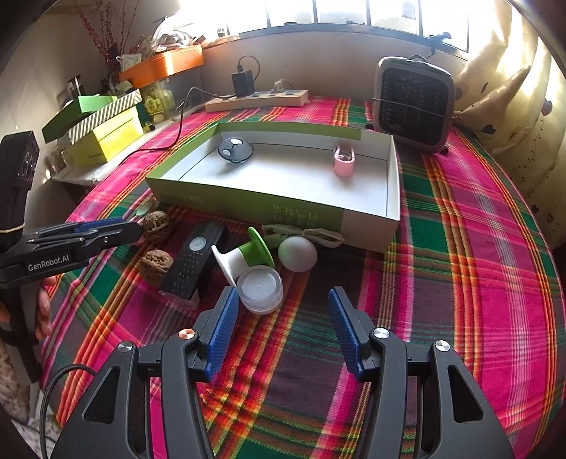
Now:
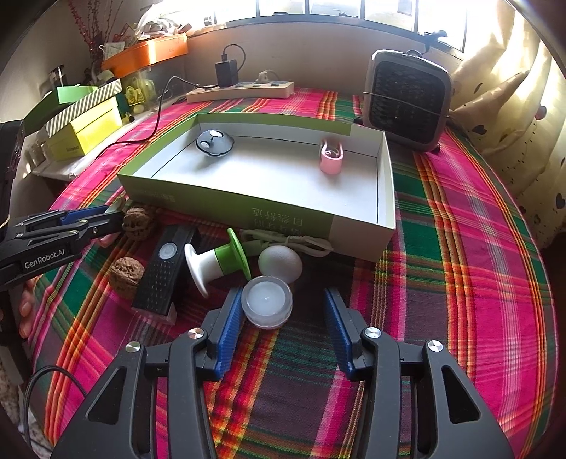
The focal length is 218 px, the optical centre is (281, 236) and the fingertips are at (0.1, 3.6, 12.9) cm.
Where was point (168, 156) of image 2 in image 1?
[192, 162]
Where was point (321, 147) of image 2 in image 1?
[334, 152]
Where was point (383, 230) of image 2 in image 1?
[390, 221]
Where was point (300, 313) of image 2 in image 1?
[314, 297]
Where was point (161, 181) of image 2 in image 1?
[189, 183]
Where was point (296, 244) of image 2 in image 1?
[312, 235]
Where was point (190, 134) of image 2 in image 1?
[212, 142]
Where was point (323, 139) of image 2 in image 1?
[336, 144]
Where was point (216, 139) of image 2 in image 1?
[236, 147]
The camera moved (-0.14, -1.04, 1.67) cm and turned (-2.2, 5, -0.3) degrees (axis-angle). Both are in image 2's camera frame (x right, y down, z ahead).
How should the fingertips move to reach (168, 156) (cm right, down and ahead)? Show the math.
Same point in image 1: (192, 162)
Lens distortion: too large to triangulate
Depth by eye ≈ 22.5 cm
Right of the camera ≈ -13.7 cm
Down from the camera ≈ -9.7 cm
From the fingertips = (right, down, depth) − fingertips = (-13.7, -9.7, 22.5) − (0.1, 3.6, 12.9) = (-13.8, -13.3, 9.6) cm
Between the fingers? no
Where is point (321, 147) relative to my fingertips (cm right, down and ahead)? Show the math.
Same point in image 1: (334, 152)
Lens distortion: small
With the camera's turn undone = (334, 152) rotated by (2.2, -5, 0.3) degrees = (315, 144)
Shift in x = 315 − 321 = -6 px, too small to triangulate
Depth by eye ≈ 21.3 cm
Right of the camera ≈ 4.2 cm
Down from the camera ≈ -9.4 cm
From the fingertips = (right, down, depth) − fingertips = (4.2, -9.4, 21.3) − (0.1, 3.6, 12.9) = (4.1, -13.0, 8.4) cm
Between the fingers? no
